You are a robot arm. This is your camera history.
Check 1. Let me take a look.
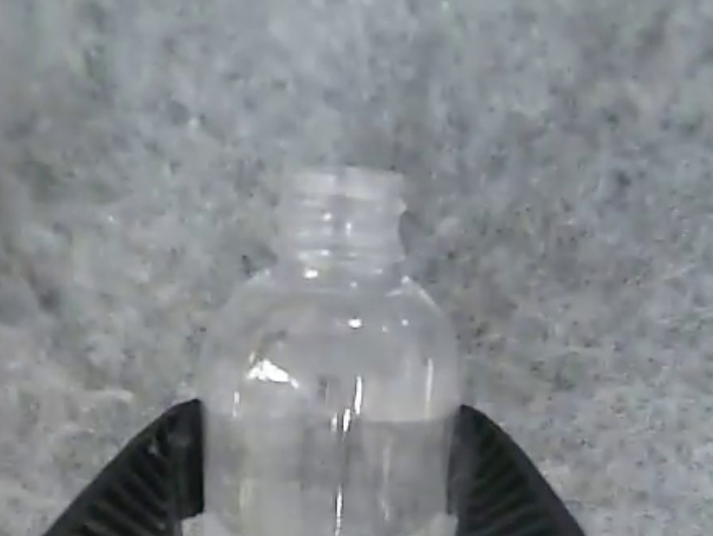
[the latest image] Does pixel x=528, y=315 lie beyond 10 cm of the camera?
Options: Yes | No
Yes
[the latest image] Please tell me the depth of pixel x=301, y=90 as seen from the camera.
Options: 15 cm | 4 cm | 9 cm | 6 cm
15 cm
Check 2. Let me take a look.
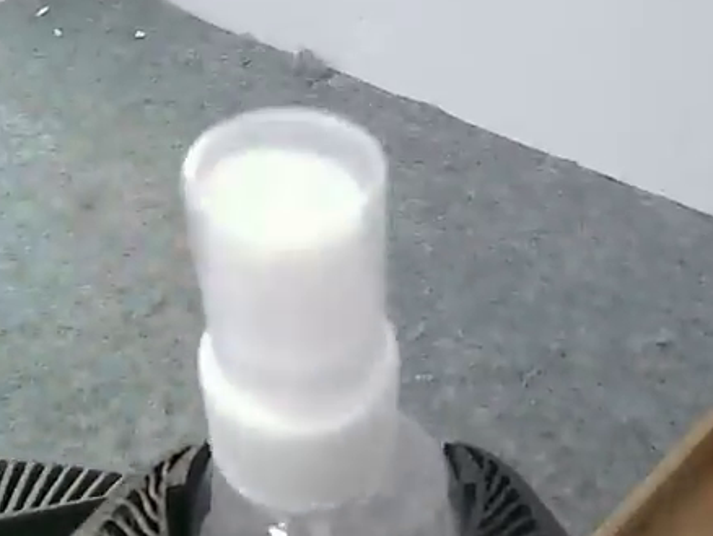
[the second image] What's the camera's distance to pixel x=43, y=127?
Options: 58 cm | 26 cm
58 cm
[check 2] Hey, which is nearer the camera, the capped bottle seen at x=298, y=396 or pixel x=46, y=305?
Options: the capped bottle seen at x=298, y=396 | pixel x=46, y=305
the capped bottle seen at x=298, y=396
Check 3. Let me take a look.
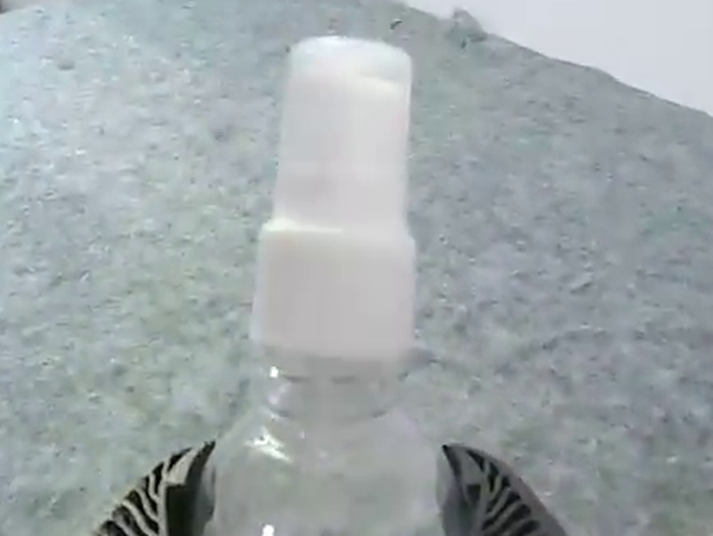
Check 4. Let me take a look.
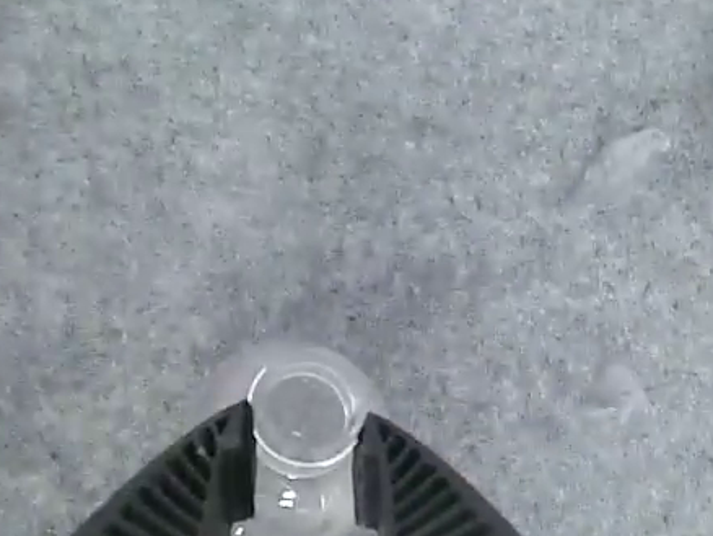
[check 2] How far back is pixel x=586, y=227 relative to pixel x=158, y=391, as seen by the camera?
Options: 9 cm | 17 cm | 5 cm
9 cm
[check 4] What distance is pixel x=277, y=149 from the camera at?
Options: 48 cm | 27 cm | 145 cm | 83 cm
27 cm
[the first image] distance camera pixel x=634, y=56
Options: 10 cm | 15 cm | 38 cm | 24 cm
15 cm
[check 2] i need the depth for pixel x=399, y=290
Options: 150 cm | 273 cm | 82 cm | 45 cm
45 cm
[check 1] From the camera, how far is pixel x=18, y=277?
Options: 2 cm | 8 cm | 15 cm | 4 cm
15 cm
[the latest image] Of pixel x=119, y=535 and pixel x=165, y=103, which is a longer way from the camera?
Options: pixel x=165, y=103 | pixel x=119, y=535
pixel x=165, y=103
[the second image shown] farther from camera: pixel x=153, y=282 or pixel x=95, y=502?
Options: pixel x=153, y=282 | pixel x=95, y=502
pixel x=153, y=282
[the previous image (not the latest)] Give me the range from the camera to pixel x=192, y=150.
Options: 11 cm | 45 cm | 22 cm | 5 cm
45 cm
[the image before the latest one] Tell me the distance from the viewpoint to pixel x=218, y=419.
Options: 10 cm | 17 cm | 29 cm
29 cm
